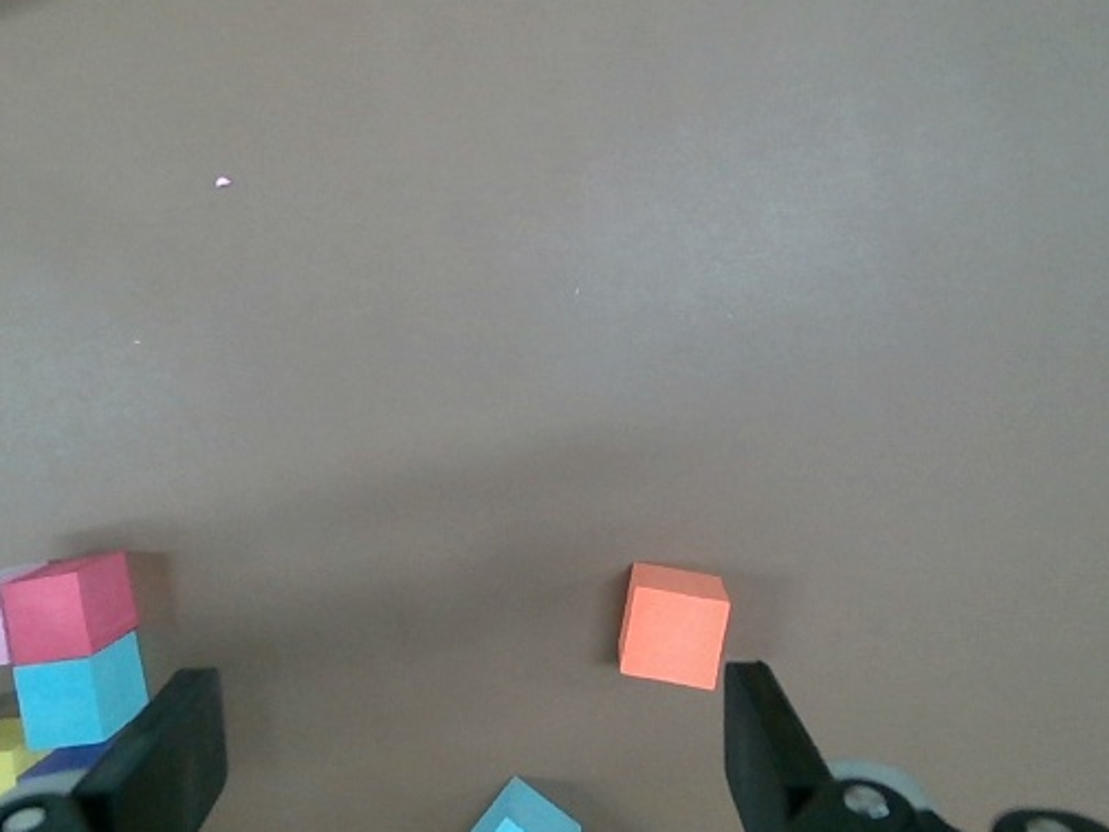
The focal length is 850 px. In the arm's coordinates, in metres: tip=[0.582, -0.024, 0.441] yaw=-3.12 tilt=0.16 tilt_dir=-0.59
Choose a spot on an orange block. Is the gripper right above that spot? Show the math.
Orange block: at (676, 608)
Spot straight below the gripper: (593, 431)
Error right in the image ≈ 0.055 m
Error up in the image ≈ -0.108 m
Image right, in the arm's axes = (cos(yaw), sin(yaw)) = (cos(-3.12), sin(-3.12)) = (-1.000, -0.022)
Image up, in the arm's axes = (-sin(yaw), cos(yaw)) = (0.022, -1.000)
Move = error right * image right + error up * image up = 0.055 * (-1.000, -0.022) + (-0.108) * (0.022, -1.000) = (-0.057, 0.107) m
Goal = tip + move = (0.582, -0.024) + (-0.057, 0.107) = (0.525, 0.083) m
Length of the move = sqrt((-0.057)^2 + 0.107^2) = 0.121 m
Lined up (within 0.02 m)? 0.121 >= 0.02, so no
